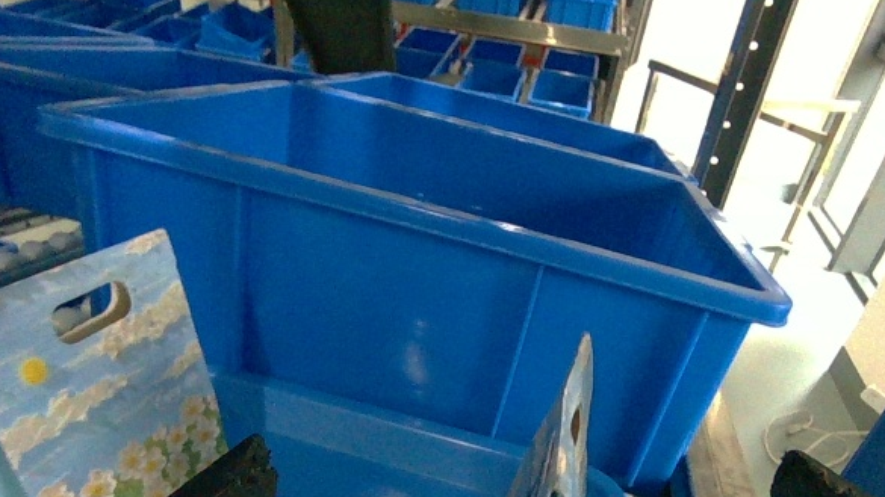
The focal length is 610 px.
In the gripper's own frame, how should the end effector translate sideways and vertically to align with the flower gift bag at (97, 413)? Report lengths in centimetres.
It's 17.9 centimetres left and 10.3 centimetres down.
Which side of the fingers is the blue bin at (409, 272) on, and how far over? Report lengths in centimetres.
From here, 4.7 centimetres left.
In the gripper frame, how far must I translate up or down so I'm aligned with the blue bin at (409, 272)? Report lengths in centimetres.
It's 8.5 centimetres down.
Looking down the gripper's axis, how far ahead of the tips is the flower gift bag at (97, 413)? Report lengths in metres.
Around 0.139 metres forward.
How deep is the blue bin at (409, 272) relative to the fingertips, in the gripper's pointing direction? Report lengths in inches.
Roughly 9.9 inches.
